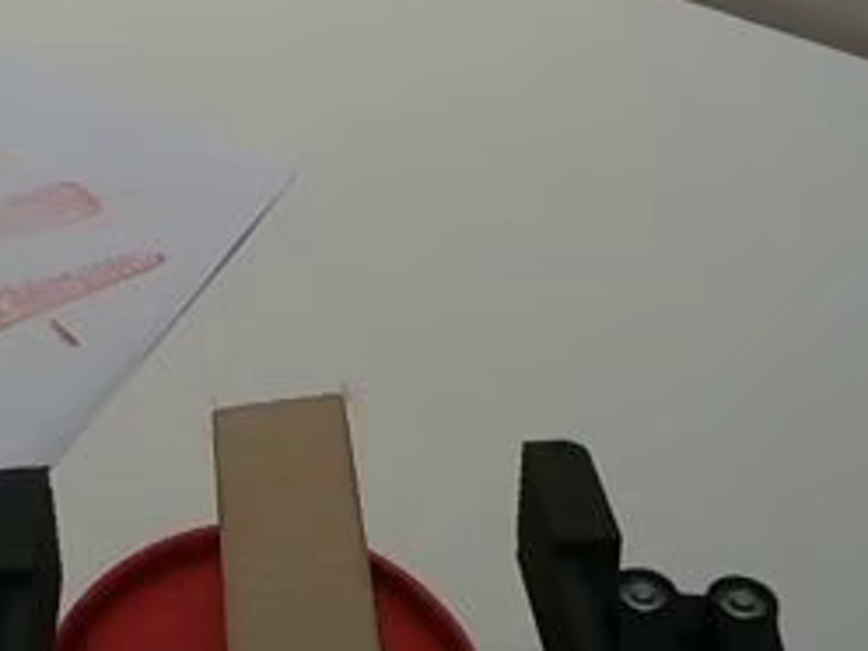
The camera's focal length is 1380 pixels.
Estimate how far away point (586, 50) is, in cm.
32.9
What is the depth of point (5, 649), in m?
0.145
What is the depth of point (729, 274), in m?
0.276
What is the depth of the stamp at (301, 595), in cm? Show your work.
True span ≈ 1.5 cm
Endpoints: (226, 607), (371, 585)
Apparent span = √((371 - 226)² + (607 - 585)²) = 147 px
Depth = focal length × true span / apparent span = 1380 × 1.5 / 147 = 14.1 cm
